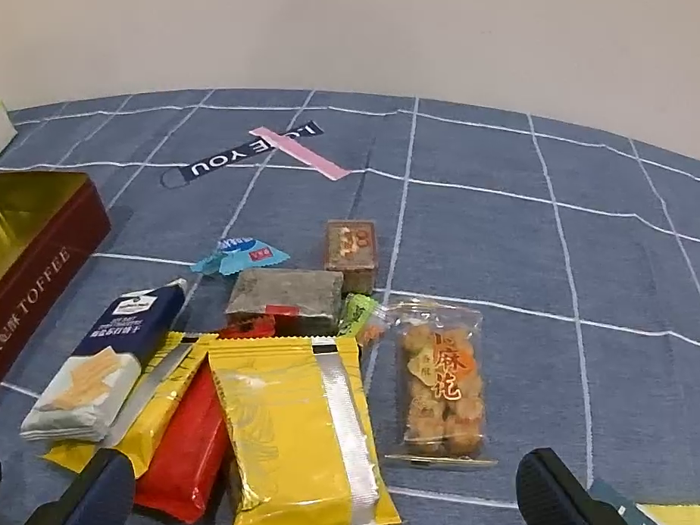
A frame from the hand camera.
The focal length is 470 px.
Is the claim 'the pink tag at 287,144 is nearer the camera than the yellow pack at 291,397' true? no
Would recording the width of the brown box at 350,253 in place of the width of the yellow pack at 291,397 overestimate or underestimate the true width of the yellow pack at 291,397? underestimate
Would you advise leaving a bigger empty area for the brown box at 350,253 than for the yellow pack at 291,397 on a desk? no
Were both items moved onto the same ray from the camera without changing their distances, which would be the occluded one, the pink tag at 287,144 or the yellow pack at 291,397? the pink tag
